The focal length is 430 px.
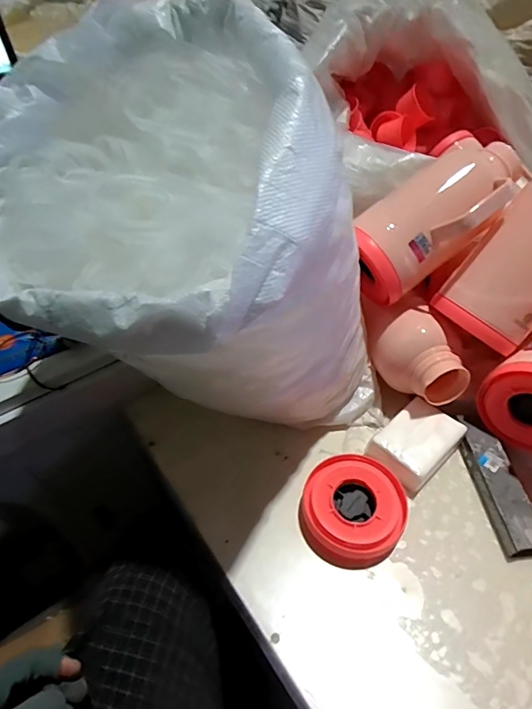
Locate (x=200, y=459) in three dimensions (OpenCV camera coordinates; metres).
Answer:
(-0.098, 0.157, 0.636)

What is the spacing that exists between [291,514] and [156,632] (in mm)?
211

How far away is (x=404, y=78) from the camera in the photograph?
43.00 inches

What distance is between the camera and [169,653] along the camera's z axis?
17.41 inches

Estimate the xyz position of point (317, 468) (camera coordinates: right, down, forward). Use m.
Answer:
(0.071, 0.155, 0.582)

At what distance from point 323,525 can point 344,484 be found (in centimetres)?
6.7

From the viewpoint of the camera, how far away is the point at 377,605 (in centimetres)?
50.1

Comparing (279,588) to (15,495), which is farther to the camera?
(15,495)

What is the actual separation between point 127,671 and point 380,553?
0.306 metres

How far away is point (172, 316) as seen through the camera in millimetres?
294

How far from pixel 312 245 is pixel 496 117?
91.6 cm

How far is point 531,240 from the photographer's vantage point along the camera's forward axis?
0.577m

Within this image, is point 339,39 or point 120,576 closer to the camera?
point 120,576

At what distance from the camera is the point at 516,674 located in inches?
17.90

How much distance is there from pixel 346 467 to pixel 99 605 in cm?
33.4

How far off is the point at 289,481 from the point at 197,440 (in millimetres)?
152

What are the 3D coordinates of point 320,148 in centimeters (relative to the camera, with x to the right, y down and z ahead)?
(4.2, -15.6, 32.3)

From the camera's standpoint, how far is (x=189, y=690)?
0.442 metres

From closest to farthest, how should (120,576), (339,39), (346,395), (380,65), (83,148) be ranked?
(83,148), (120,576), (346,395), (339,39), (380,65)

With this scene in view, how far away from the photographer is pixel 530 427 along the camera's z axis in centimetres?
59.2

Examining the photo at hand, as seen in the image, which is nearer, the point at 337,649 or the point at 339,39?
the point at 337,649

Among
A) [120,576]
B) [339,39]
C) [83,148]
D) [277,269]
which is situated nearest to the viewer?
[277,269]

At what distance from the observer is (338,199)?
35.2 centimetres
